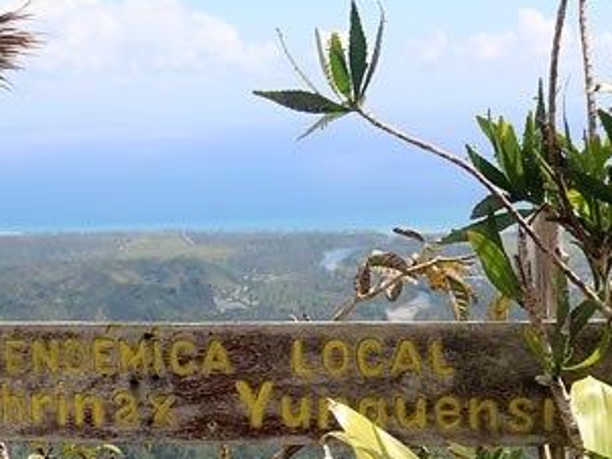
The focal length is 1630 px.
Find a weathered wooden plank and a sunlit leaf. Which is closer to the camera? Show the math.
Weathered wooden plank: at (145, 378), depth ≈ 213.2 cm
Sunlit leaf: at (303, 102), depth ≈ 172.5 cm
Depths: 172.5 < 213.2
Answer: sunlit leaf
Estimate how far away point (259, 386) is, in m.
2.111
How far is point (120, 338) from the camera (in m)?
2.130
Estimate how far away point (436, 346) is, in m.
2.060
